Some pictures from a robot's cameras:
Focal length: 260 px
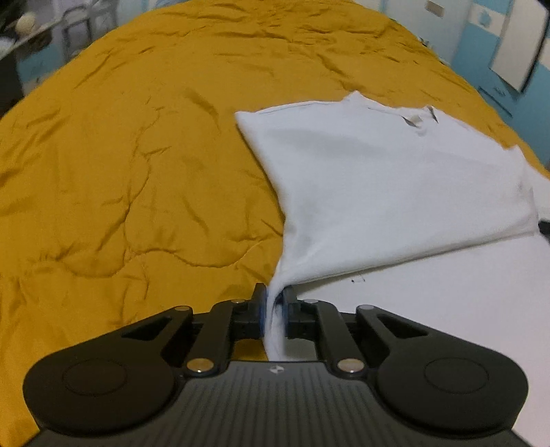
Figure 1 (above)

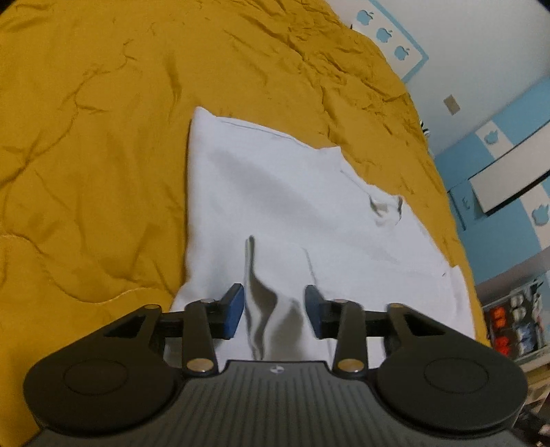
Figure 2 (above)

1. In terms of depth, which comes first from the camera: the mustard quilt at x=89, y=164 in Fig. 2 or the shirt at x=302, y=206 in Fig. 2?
The mustard quilt.
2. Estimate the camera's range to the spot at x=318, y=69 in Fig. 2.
63.4 cm.
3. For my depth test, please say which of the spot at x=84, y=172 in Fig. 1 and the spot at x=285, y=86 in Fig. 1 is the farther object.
The spot at x=285, y=86 in Fig. 1.
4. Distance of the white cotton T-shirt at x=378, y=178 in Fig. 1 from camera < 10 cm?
Nope.
